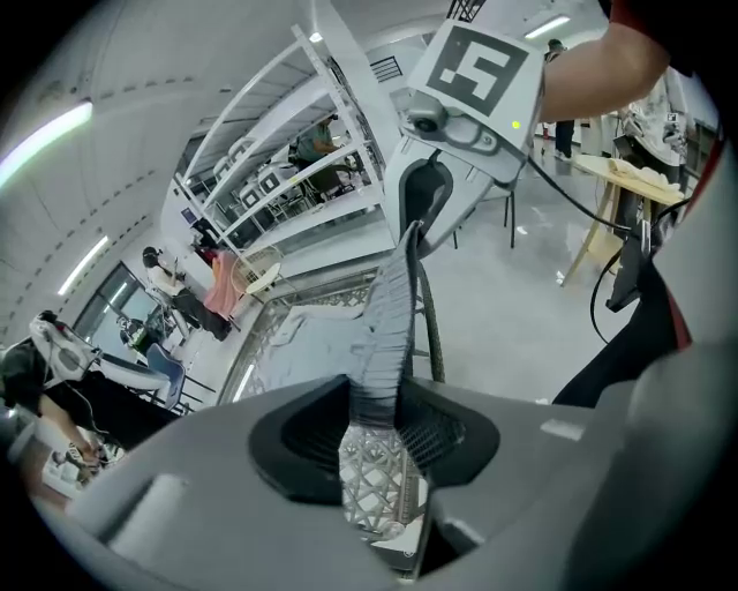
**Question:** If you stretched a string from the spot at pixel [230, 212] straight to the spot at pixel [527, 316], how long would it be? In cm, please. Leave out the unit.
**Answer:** 296

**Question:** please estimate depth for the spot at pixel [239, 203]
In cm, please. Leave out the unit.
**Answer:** 161

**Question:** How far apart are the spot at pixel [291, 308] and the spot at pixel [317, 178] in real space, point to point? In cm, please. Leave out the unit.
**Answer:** 182

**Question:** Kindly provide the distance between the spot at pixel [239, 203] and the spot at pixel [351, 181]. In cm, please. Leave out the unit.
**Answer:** 140

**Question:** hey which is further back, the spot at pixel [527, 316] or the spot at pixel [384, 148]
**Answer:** spot at pixel [384, 148]

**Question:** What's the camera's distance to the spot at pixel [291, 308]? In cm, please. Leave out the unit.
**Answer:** 58

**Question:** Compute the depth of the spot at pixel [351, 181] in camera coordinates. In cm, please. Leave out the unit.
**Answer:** 202

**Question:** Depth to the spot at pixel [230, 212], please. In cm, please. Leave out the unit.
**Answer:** 164

